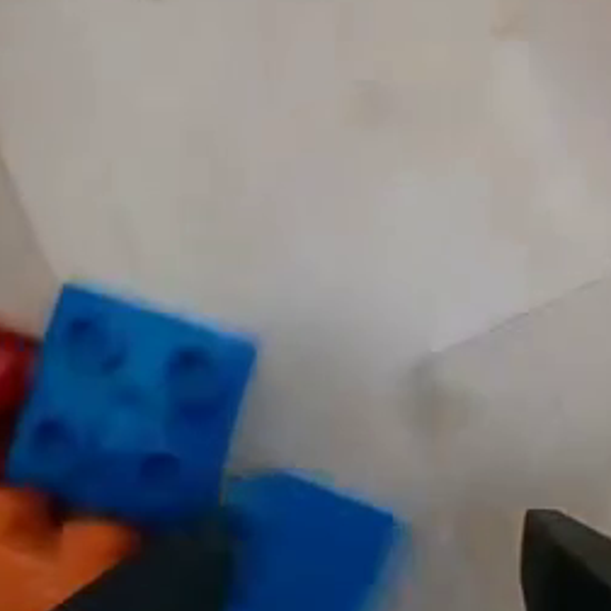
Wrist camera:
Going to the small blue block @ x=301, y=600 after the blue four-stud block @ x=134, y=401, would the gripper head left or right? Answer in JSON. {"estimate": "right"}
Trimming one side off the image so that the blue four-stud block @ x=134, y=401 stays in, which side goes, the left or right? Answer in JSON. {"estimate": "right"}
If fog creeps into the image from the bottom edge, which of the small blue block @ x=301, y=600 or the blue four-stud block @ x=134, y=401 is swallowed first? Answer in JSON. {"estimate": "the small blue block"}
